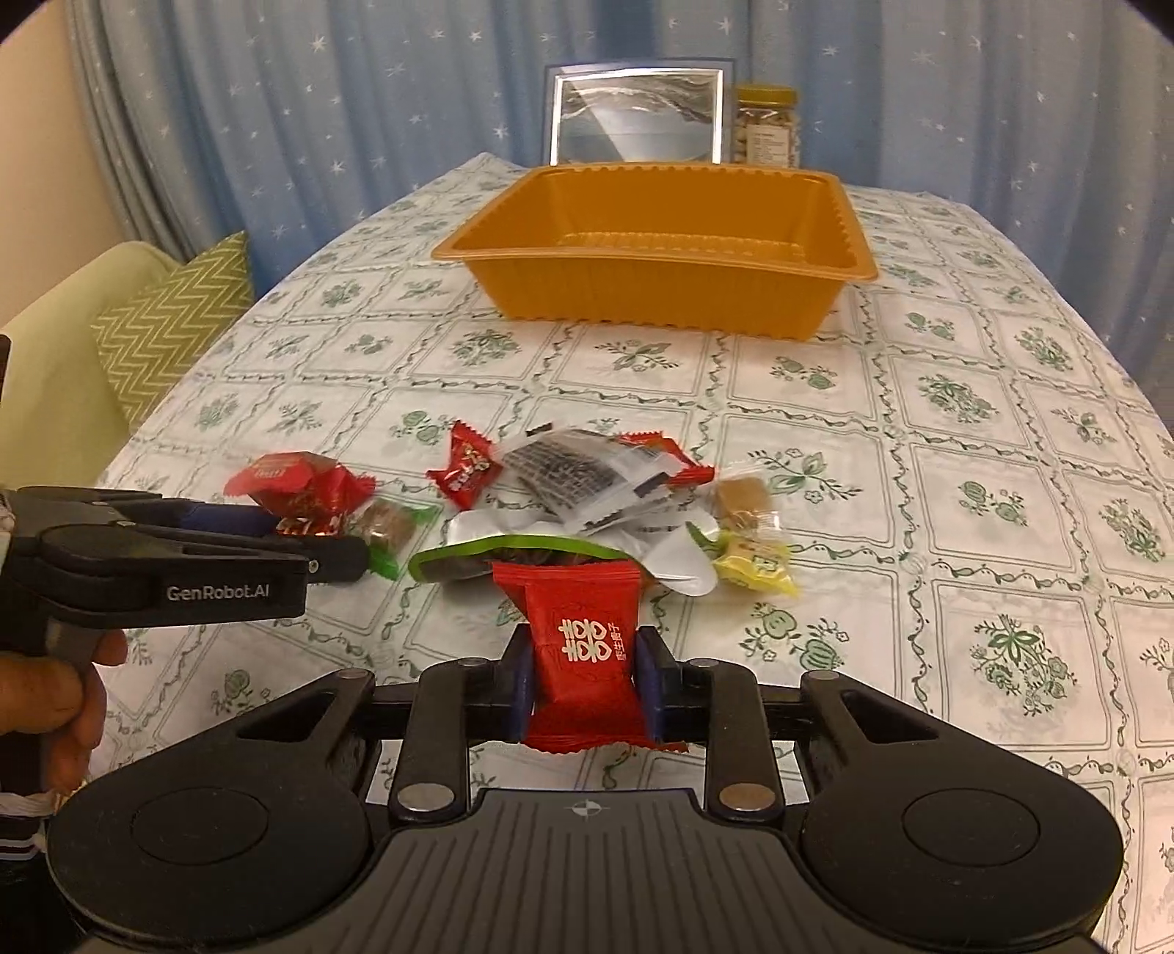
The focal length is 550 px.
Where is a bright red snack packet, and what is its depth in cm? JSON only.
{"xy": [580, 610], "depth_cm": 12.9}
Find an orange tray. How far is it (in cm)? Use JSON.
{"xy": [569, 263], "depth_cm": 30.2}
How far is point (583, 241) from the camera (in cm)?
44.9
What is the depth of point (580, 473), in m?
0.205
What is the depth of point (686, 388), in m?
0.294
